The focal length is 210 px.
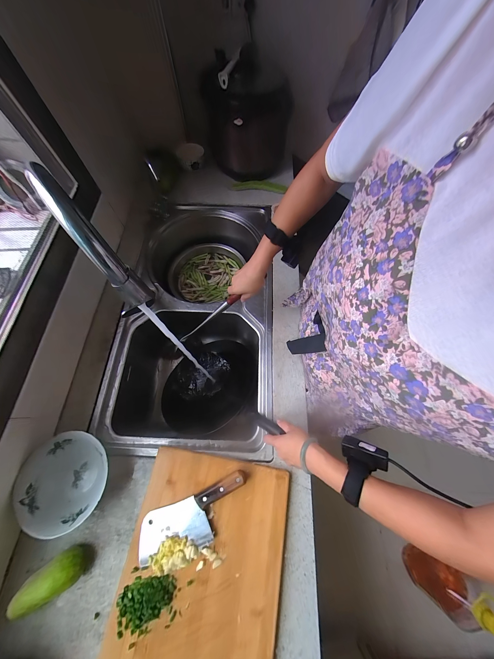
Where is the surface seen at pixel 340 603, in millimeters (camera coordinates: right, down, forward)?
(414, 1219, 954)

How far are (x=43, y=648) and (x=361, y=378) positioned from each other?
701 mm

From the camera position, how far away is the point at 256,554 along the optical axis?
0.41 meters

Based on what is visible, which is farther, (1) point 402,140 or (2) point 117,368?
(2) point 117,368

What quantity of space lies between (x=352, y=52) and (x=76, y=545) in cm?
148.9

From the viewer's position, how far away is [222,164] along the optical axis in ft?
2.36

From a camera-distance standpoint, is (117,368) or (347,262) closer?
(347,262)

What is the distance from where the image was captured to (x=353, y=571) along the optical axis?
1048 mm

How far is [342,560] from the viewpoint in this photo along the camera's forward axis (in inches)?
42.28

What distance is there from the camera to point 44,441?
453 millimetres

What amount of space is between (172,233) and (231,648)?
0.99 metres

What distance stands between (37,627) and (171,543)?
0.26 metres

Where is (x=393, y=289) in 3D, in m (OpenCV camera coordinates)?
(0.125, -0.034, 0.184)

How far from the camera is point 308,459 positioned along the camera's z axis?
1.217 feet

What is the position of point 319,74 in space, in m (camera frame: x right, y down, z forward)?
(0.223, -0.786, 0.660)

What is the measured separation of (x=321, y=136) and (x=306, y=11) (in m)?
0.47

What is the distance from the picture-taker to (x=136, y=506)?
44.7 cm

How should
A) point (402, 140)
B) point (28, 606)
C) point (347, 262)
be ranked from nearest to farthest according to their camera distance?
point (402, 140) < point (347, 262) < point (28, 606)

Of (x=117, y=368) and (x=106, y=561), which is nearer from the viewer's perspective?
(x=106, y=561)

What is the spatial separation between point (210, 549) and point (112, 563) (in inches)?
7.67

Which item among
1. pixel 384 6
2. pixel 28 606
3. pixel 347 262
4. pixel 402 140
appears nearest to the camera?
pixel 402 140

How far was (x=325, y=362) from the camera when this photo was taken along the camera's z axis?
0.38 meters

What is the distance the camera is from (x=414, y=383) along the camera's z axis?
187 millimetres
